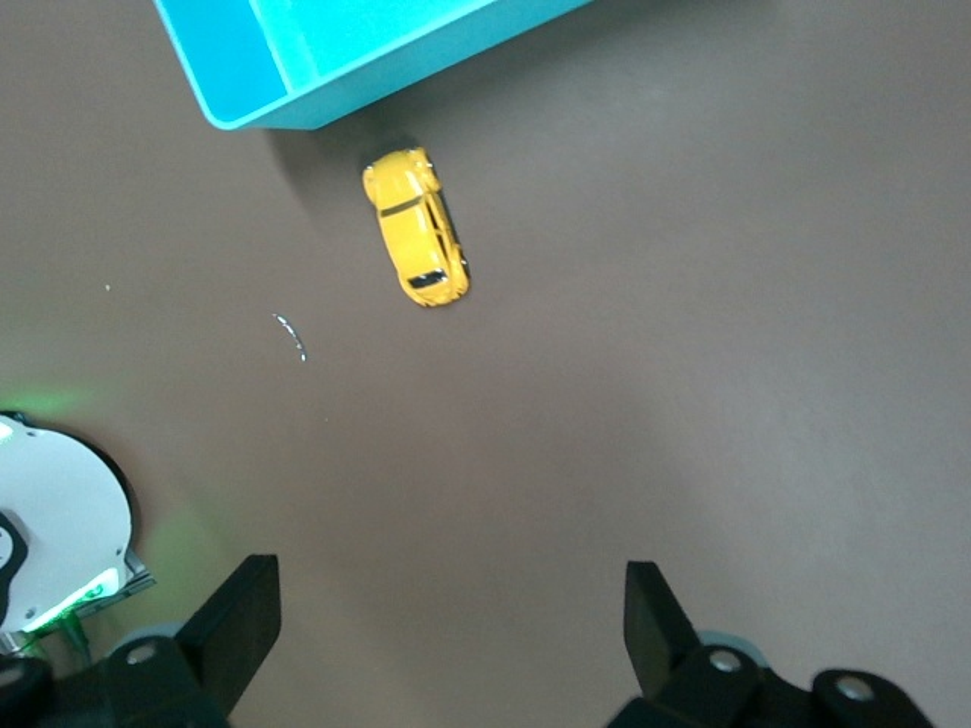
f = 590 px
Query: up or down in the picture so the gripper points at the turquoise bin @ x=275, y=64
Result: up
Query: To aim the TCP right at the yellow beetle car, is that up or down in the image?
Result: up
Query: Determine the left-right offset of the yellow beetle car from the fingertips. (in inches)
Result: left 1.9
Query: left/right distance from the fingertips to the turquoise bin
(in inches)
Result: left 5.3
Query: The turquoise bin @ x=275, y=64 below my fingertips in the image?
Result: no
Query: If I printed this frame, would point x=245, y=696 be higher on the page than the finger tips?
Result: no
